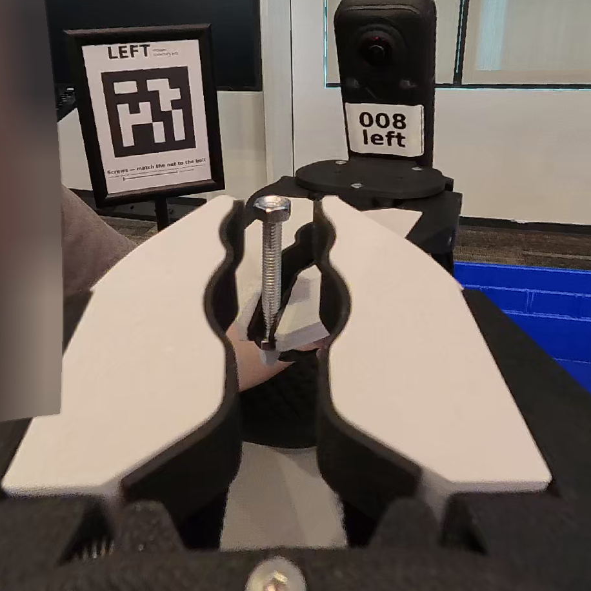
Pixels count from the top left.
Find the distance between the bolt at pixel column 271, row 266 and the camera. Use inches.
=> Close to 6.0 in.
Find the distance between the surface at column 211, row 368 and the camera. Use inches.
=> Close to 3.2 in.
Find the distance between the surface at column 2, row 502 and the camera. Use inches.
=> Close to 2.6 in.
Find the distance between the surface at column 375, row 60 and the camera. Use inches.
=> Close to 9.1 in.
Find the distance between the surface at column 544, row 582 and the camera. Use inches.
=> Close to 2.3 in.
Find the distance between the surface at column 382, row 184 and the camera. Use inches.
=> Close to 9.3 in.
